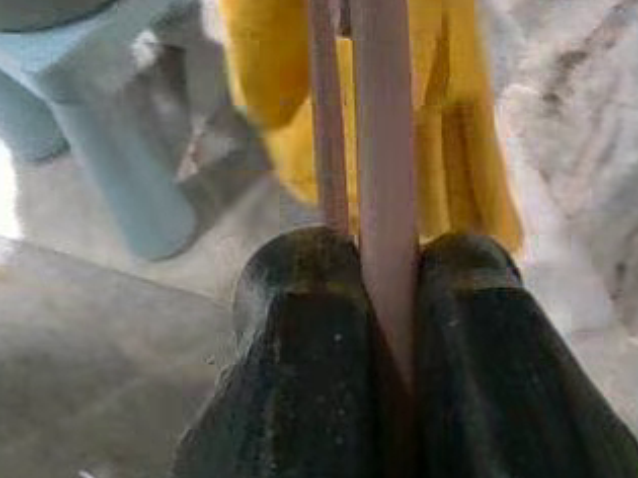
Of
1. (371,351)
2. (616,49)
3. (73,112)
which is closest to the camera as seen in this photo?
(371,351)

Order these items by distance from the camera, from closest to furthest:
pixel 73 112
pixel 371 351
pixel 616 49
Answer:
1. pixel 371 351
2. pixel 73 112
3. pixel 616 49

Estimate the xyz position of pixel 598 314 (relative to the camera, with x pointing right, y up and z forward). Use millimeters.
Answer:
(266, -72, 771)

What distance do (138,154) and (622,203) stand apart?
0.49 meters

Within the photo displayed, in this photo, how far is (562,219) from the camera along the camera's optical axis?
0.82m

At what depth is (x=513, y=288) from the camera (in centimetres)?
7.5

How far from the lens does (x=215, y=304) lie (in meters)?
0.87

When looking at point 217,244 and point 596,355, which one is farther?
point 217,244

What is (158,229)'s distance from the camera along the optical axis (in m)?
0.87

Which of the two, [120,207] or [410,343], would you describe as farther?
[120,207]

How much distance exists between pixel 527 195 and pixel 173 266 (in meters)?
0.38

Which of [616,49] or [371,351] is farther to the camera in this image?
[616,49]

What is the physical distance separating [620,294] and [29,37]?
1.902 ft

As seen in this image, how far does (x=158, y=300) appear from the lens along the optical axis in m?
0.89

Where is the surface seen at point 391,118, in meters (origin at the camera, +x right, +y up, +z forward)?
(0.007, 0.012, 0.083)

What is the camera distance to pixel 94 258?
929 millimetres

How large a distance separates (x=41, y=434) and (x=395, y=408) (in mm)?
830

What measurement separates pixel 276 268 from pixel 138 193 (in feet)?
2.55

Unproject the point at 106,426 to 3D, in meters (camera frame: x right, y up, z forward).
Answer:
(-0.214, -0.189, 0.828)

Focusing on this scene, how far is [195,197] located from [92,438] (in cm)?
28.5

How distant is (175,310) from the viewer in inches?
34.65

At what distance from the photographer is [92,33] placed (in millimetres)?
686

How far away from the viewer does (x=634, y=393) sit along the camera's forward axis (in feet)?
2.40
